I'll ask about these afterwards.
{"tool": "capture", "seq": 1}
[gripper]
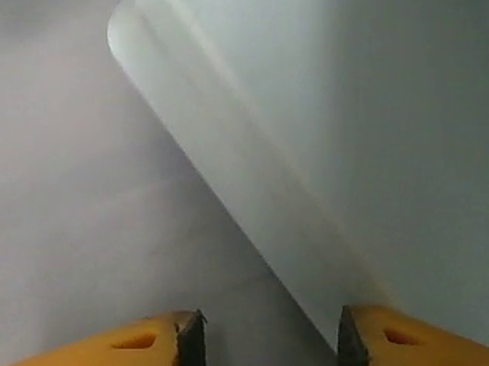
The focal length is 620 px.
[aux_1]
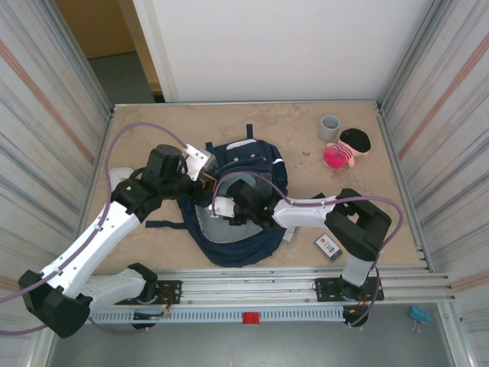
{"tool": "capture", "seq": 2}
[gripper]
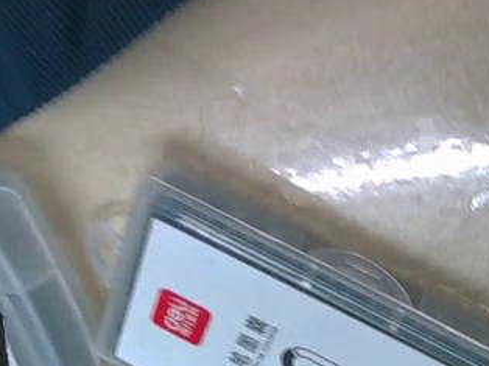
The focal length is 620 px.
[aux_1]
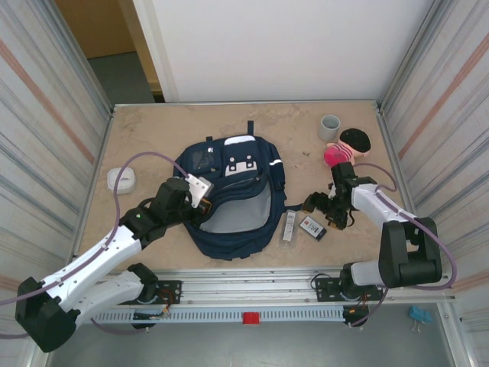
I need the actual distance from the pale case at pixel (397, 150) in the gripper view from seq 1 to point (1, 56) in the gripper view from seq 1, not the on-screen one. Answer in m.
0.069
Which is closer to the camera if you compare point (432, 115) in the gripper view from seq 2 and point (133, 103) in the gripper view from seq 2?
point (432, 115) in the gripper view from seq 2
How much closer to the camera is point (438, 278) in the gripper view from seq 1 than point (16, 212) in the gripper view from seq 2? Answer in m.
0.036
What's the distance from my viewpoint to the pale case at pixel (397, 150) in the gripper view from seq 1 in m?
0.100
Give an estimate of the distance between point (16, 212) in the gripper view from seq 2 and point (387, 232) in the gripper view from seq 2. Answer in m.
0.079
